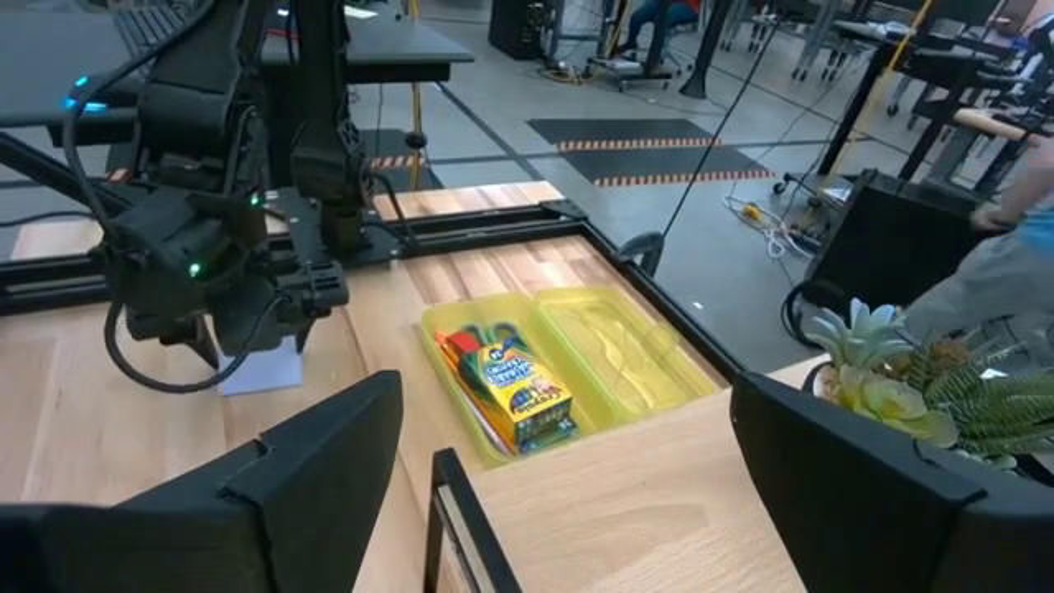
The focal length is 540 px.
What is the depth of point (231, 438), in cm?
47.5
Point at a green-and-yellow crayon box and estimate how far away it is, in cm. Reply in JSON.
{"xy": [517, 392], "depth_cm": 52.0}
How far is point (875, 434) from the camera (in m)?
0.076
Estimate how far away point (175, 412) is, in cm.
48.7
